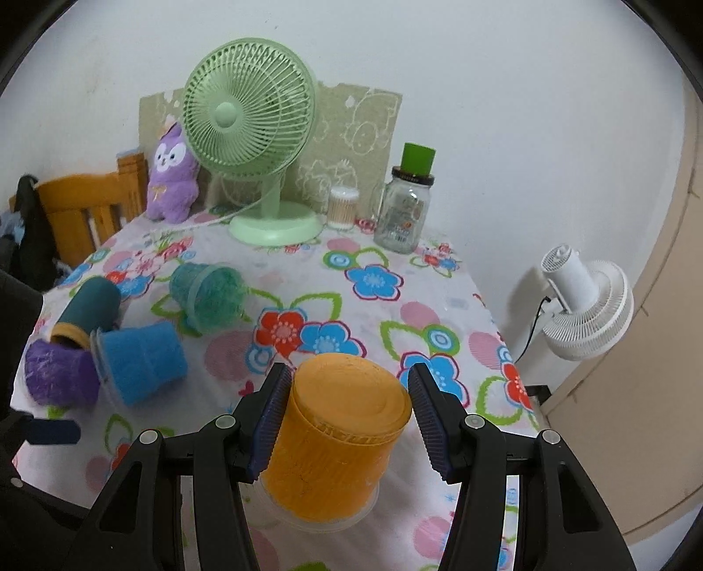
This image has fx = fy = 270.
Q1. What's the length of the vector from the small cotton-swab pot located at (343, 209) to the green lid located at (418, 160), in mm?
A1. 169 mm

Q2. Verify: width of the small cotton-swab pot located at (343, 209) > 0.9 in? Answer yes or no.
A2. yes

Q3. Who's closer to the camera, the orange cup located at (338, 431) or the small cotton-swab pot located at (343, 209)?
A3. the orange cup

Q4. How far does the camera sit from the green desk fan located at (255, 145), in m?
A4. 0.287 m

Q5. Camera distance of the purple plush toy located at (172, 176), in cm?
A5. 40.5 cm

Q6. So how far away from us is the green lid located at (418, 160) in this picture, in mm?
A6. 374 mm

